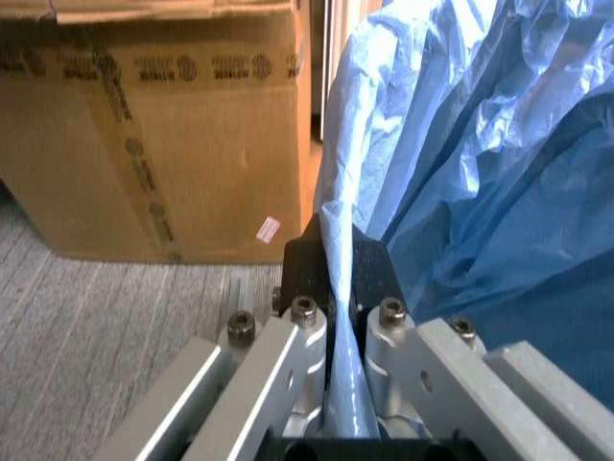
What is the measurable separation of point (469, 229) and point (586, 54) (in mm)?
95

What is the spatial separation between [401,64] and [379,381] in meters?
0.109

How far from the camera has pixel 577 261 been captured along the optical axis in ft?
0.651

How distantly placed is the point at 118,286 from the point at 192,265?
0.141 metres

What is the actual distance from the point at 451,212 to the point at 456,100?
5.9 centimetres

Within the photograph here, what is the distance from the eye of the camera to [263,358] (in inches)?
3.00

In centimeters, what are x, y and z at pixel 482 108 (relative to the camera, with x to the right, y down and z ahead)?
(10.3, -5.4, 17.9)

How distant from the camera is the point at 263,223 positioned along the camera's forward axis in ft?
1.861

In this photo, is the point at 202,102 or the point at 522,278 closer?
the point at 522,278

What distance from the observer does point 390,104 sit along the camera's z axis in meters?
0.156

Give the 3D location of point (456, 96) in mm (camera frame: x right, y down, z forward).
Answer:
(87, -58, 177)

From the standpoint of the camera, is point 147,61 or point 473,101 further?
point 147,61

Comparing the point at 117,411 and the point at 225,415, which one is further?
the point at 117,411

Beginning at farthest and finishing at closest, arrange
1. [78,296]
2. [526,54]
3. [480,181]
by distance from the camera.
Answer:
[78,296]
[480,181]
[526,54]

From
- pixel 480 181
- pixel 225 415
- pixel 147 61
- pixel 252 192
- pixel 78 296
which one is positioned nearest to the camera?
pixel 225 415

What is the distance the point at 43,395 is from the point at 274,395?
0.608 m

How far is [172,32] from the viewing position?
383 millimetres

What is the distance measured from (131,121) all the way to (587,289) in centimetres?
52.0

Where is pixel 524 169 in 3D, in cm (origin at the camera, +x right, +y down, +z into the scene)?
(13.9, -3.0, 19.4)

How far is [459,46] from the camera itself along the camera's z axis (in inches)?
6.08

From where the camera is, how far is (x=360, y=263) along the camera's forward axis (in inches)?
4.44

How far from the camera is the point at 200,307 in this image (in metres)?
0.577

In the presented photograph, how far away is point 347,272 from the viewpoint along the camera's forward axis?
0.347 ft
